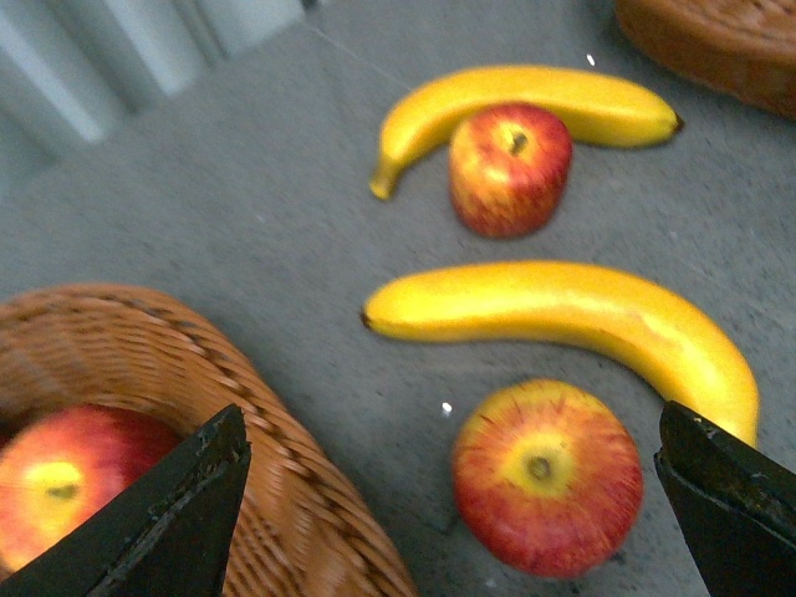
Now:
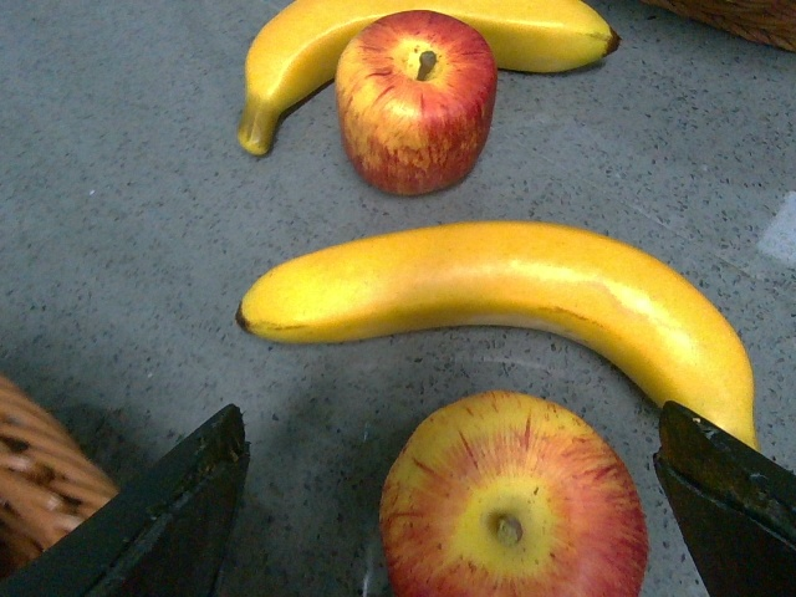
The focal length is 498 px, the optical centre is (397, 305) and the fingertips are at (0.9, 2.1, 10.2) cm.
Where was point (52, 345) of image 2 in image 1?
[227, 323]
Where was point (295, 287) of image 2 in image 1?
[404, 296]
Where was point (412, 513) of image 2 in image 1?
[475, 447]
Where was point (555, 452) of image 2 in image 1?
[579, 419]
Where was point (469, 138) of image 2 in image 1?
[546, 198]
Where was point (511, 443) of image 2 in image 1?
[548, 410]
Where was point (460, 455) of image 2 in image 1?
[512, 414]
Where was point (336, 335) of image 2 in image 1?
[431, 335]
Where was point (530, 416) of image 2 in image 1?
[565, 394]
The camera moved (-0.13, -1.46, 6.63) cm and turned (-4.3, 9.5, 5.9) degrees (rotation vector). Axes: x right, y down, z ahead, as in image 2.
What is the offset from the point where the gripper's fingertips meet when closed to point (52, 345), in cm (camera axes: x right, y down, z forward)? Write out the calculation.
Match in image 1: (227, 323)
Lens distortion: small
Without the rotation = (227, 323) rotated by (4.3, -9.5, -5.9) degrees = (130, 309)
Shift in x = 130 - 52 = 78 px
Pixels from centre = 130 - 397 = -267 px
Depth = (focal length * move right - pixels from centre * move ahead) / shift = (498 * (-0.13) - (-267) * 6.63) / 78 = (-64.74 - (-1770.21)) / 78 = 1705.47 / 78 = 21.9 cm
Right of the camera ~ -15.4 cm
Down from the camera ~ 1.7 cm
Offset = (right, down, depth) - fingertips = (-15.4, 1.7, 21.9) - (0.9, 2.1, 10.2) = (-16.3, -0.4, 11.7) cm
Is that point where the fingertips would close? no
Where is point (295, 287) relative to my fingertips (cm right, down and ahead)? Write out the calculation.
Match in image 1: (404, 296)
Lens distortion: small
Without the rotation = (404, 296) rotated by (4.3, -9.5, -5.9) degrees = (318, 262)
Shift in y = 262 - 287 = -25 px
Pixels from centre = 262 - 305 = -43 px
Depth = (focal length * move down - pixels from centre * move ahead) / shift = (498 * (-1.46) - (-43) * 6.63) / (-25) = (-727.08 - (-285.09)) / (-25) = -441.99 / (-25) = 17.7 cm
Right of the camera = (x - centre x) * depth / focal length = (295 - 397) * 17.7 / 498 = -3.6 cm
Down from the camera = (y - centre y) * depth / focal length = (287 - 305) * 17.7 / 498 = -0.6 cm
Offset = (right, down, depth) - fingertips = (-3.6, -0.6, 17.7) - (0.9, 2.1, 10.2) = (-4.5, -2.7, 7.5) cm
Is that point where the fingertips would close? no
